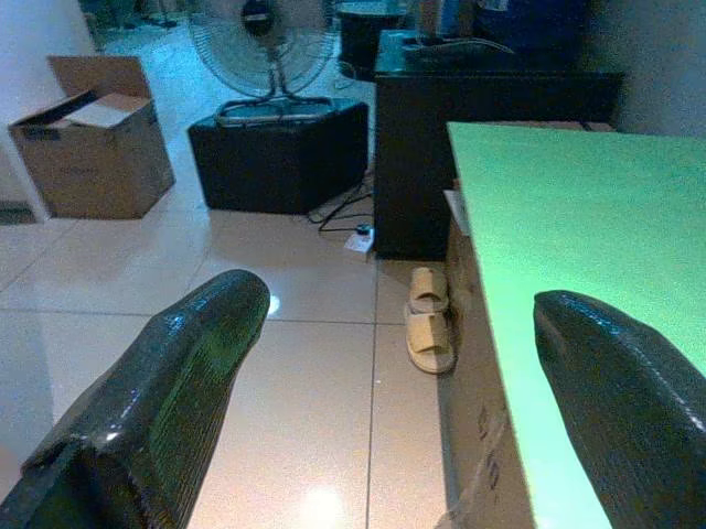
In this photo, does the spot at 585,371 lie less than 20 cm from the point the shot was taken from?
=> yes
How far away from the viewer does the spot at 643,377 sit, in cm? Number only.
=> 6.8
Estimate the camera's range to the spot at 608,395. In cm, please. Number only.
=> 7.5
If you stretched a string from the spot at 608,395 straight to the spot at 500,53, how long would it be, in cm? Number only.
=> 118.5
Estimate the distance between the camera and the spot at 263,463. In cm, please. Number only.
=> 85.6
Give me the depth of the spot at 188,333. In cm, please. Number only.
=> 7.4
Work out how far the spot at 211,342 is from the camera's viewpoint. In cm, please. Number only.
=> 7.8
